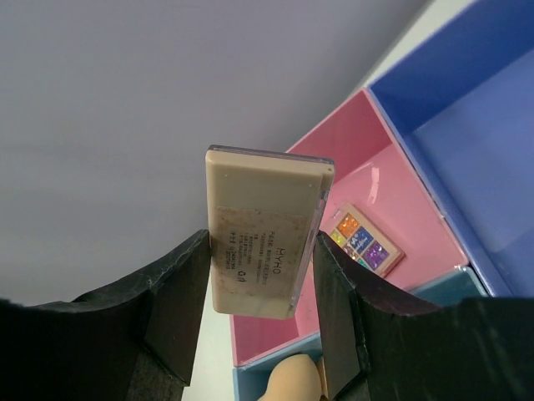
<question>What's the horizontal direction, as seen in this image, that the small palette near 360,243 should be moved to line up with the gripper?</question>
<answer>Left.</answer>
<question>where is the beige compact near 265,224 relative to the small palette near 360,243 in camera left/right, up/down, forward/back terms? (in centimeters)</question>
<answer>Left 7.5 cm, up 2.7 cm, back 13.9 cm.</answer>
